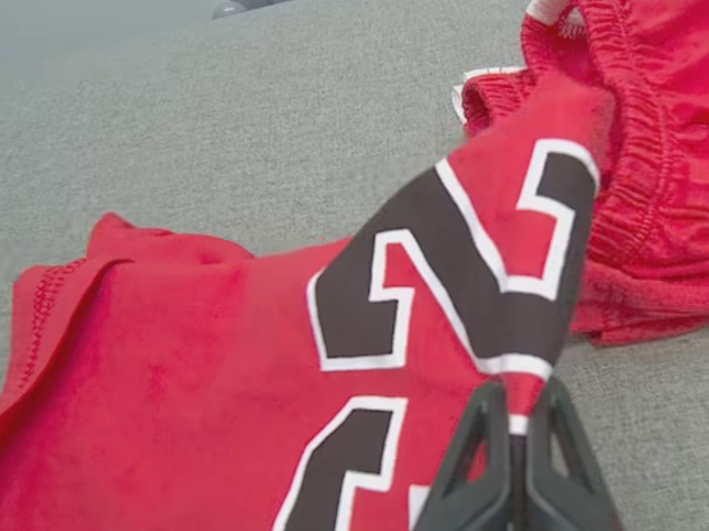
Measured from the camera, the closer of the surface at (410, 109) and the surface at (570, 46) is the surface at (570, 46).
The segment joining the surface at (526, 204) and the surface at (570, 46) has a length of 166 millimeters.
From the lens, the surface at (672, 314) is about 174 millimeters away.
The distance from the camera to the surface at (81, 401) is 214 millimeters.
Out of the surface at (401, 243) and the surface at (526, 204), closest to the camera is the surface at (526, 204).
The vector from the surface at (401, 243) to the surface at (410, 109) has a length of 174 millimeters.
